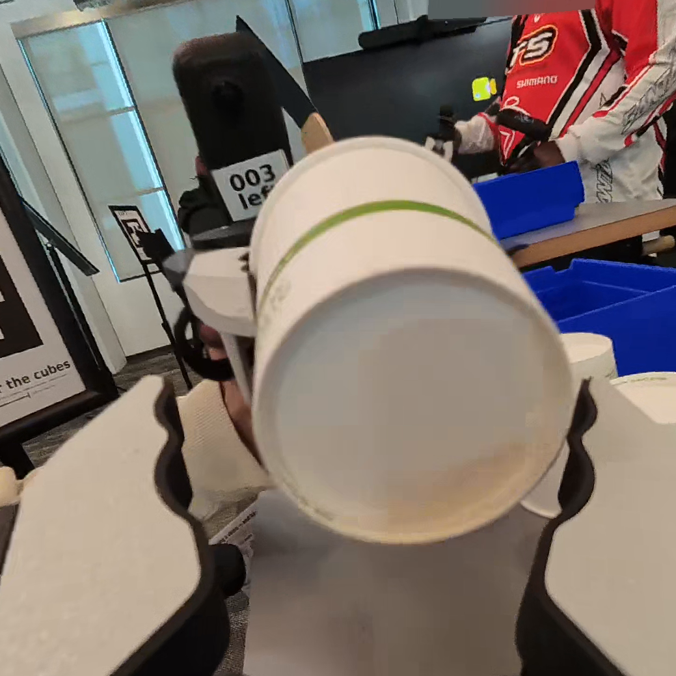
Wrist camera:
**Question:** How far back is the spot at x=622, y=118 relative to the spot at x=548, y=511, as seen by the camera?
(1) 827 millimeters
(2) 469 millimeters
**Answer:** 1

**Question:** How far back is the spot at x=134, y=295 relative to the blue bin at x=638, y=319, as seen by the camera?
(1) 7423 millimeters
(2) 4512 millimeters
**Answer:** 2

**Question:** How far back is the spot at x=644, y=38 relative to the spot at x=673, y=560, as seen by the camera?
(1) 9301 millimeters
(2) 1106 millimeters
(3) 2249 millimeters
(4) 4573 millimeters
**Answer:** 2

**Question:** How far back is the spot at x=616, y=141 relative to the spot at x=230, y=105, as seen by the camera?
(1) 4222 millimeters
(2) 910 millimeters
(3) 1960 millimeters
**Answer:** 2

